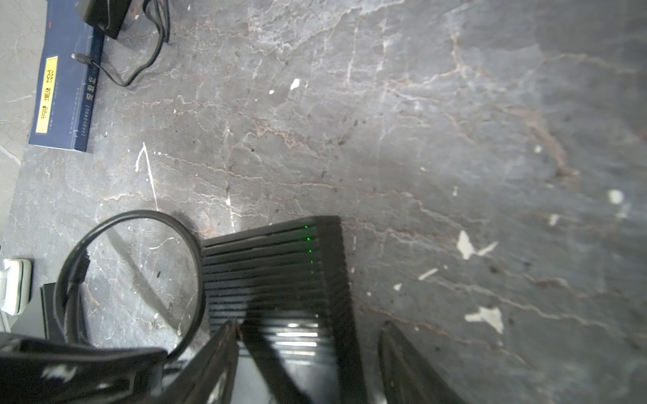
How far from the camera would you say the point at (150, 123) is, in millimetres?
196 millimetres.
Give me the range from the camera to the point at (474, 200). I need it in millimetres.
86 millimetres.
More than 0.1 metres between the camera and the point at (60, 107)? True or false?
True.
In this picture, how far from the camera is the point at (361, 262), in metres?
0.104 metres.
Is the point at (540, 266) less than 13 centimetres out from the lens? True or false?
True.
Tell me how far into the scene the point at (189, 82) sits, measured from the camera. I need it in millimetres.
174 millimetres.
